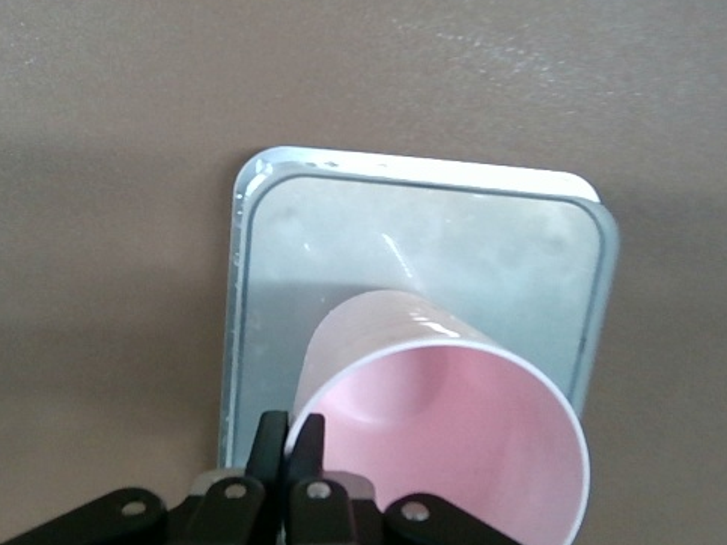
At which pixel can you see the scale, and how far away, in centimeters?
(422, 259), 21.5 centimeters

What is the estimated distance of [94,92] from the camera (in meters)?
0.217

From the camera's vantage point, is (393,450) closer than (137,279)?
Yes

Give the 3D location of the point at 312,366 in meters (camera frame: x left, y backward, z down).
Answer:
(0.015, -0.169, 0.027)

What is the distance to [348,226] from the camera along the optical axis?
20.8 centimetres

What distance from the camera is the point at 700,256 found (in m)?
0.269

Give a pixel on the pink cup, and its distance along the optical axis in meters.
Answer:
[444, 440], 0.213 meters

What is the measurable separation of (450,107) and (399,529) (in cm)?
17.4

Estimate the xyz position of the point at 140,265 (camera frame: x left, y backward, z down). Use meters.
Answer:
(0.093, -0.237, -0.003)

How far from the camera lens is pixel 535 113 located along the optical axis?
0.795ft

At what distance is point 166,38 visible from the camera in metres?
0.215

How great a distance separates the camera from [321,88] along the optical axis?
22.8 cm

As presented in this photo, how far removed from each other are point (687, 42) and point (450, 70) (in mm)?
99

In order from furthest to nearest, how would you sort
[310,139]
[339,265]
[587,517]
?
[587,517] → [310,139] → [339,265]

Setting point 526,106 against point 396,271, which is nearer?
point 396,271

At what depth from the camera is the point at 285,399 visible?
0.229 metres

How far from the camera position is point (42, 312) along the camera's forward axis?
0.237 m

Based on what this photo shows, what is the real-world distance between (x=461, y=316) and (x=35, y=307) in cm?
17.4

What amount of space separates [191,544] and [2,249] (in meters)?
0.187
